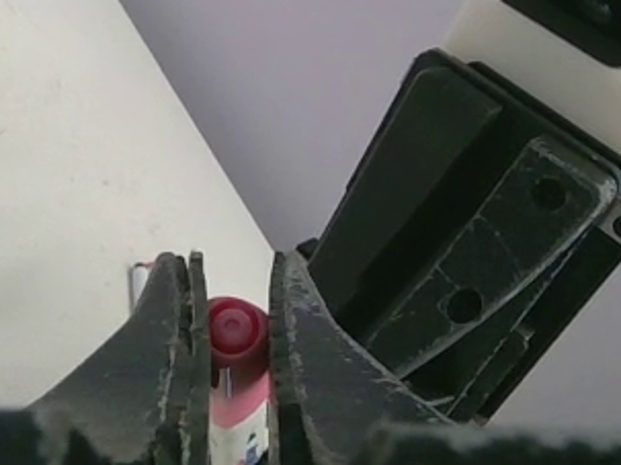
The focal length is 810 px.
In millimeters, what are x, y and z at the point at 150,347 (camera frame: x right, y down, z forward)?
(-19, 14, 97)

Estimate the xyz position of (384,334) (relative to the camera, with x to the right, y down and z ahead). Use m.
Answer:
(0.018, 0.025, 0.204)

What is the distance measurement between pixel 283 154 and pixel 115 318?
32.8cm

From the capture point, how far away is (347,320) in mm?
206

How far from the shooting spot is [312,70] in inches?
28.57

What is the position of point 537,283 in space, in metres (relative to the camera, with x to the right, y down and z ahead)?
(0.054, 0.012, 0.199)

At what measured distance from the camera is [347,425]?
75mm

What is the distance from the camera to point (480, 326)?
209 mm

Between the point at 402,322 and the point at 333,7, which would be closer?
the point at 402,322

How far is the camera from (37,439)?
0.04m

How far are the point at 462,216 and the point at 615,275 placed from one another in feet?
1.79

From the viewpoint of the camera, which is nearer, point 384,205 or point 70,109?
point 384,205

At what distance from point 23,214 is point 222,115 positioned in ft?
1.15

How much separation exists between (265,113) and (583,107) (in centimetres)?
56.1

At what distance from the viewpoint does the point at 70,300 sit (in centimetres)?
42.4

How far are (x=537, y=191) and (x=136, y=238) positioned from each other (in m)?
0.37

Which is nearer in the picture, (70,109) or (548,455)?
(548,455)

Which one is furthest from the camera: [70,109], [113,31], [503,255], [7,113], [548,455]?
[113,31]

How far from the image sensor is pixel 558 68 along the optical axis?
0.20 m

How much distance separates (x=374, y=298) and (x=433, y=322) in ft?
0.05

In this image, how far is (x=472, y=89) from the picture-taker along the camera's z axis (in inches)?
7.68

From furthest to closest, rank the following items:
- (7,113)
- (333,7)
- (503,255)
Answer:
(333,7) → (7,113) → (503,255)

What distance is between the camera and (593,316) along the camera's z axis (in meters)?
0.71
